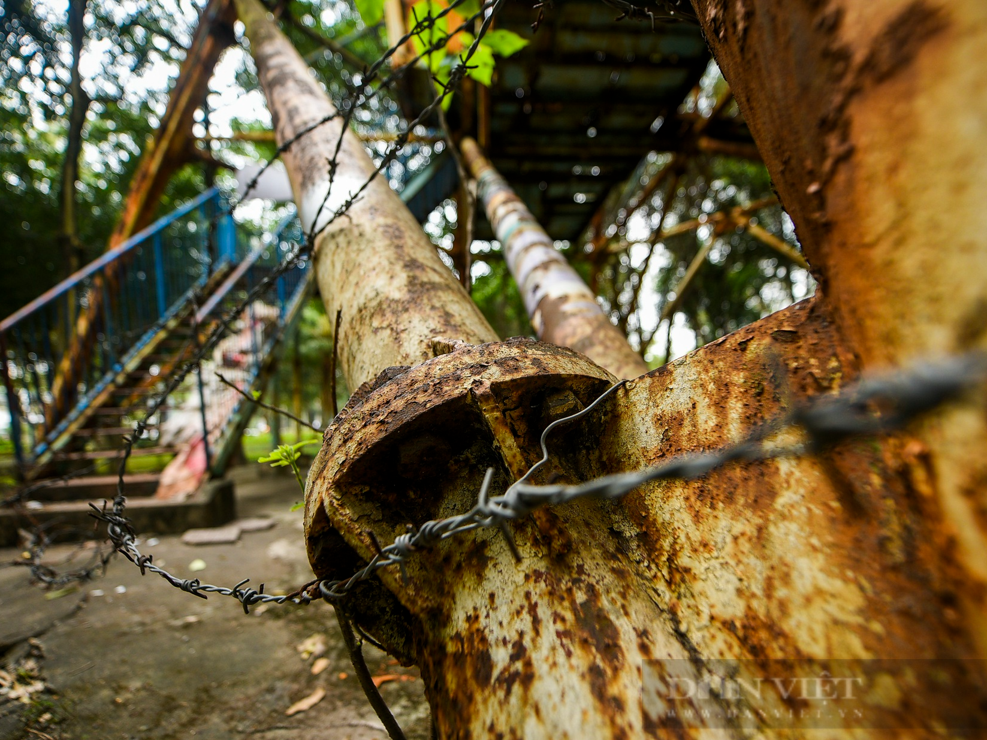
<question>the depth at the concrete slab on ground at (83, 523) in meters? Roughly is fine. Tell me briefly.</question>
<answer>2.9 metres from the camera.</answer>
